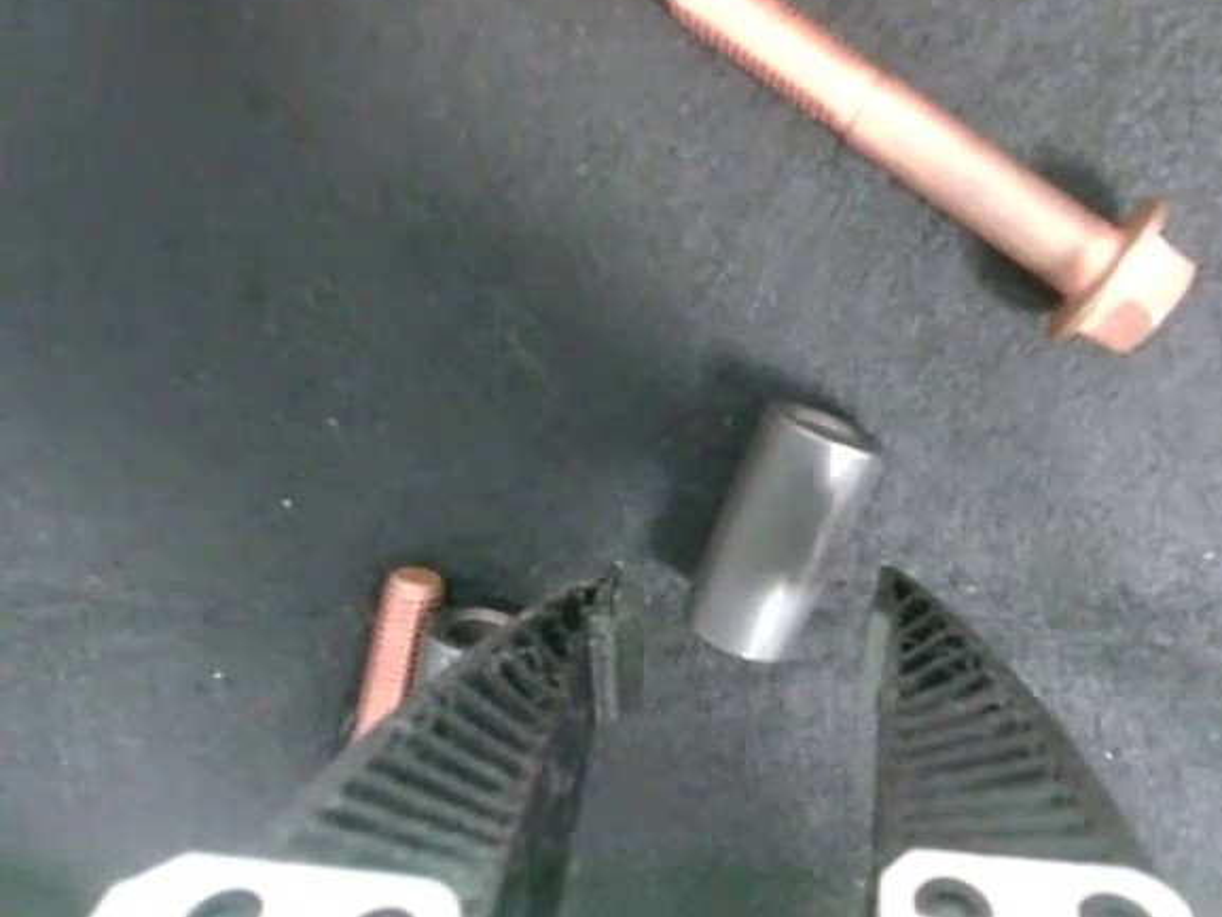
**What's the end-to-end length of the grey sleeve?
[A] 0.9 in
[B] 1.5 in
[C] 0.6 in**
B

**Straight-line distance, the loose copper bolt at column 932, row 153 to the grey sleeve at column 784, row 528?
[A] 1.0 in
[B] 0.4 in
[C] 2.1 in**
C

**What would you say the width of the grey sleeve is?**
0.8 in

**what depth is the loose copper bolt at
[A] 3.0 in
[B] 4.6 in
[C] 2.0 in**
B

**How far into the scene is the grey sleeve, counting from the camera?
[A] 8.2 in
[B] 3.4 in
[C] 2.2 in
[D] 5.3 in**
D

